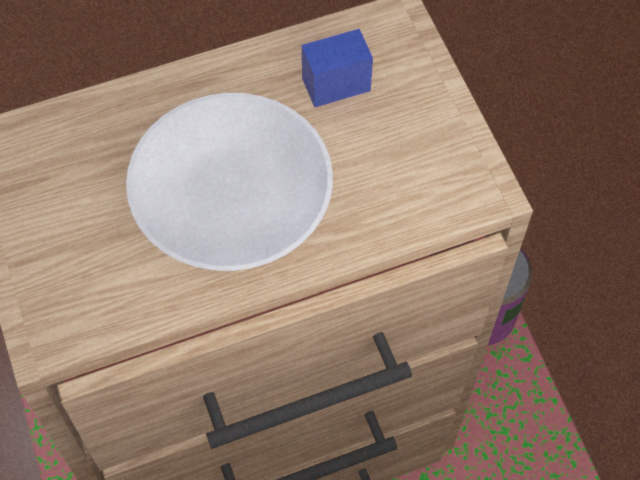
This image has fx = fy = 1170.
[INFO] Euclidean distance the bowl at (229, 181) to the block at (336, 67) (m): 0.10
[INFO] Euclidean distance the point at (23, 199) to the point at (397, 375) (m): 0.27
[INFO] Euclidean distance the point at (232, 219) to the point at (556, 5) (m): 1.64
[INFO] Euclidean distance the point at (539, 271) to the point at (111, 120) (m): 1.31
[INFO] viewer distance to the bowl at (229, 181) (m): 0.74
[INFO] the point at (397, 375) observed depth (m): 0.77
